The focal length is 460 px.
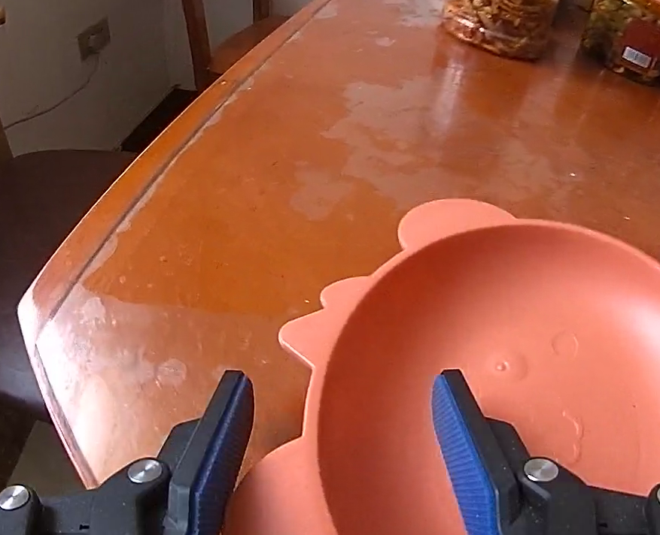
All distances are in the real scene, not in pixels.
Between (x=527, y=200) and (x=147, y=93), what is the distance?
1.329 metres

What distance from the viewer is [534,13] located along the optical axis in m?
0.308

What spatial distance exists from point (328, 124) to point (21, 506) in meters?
0.221

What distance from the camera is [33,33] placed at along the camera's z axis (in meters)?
0.722

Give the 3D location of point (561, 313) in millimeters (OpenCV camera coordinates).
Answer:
(83, 17, 151)

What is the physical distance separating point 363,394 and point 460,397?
28mm

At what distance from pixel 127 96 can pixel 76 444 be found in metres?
1.274

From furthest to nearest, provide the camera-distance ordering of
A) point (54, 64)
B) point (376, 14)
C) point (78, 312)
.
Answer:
1. point (54, 64)
2. point (376, 14)
3. point (78, 312)

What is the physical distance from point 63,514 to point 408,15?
1.431ft

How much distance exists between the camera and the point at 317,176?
208mm

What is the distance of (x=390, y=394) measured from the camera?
126mm

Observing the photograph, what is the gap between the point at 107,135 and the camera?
113.0 cm

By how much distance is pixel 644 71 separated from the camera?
0.360 meters

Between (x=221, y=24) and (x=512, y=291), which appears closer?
(x=512, y=291)

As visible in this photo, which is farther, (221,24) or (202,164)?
(221,24)

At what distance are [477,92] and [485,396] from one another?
225 mm

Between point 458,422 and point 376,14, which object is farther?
point 376,14

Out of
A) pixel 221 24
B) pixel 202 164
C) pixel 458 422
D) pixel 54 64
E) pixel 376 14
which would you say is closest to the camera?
pixel 458 422

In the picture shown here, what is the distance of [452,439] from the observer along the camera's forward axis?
0.097 m

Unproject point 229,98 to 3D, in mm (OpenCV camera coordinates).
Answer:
(-58, -98, 250)

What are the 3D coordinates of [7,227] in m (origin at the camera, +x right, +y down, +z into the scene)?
(-0.479, -0.058, 0.561)

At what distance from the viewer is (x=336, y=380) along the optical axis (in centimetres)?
11.5

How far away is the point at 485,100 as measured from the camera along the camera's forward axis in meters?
0.280
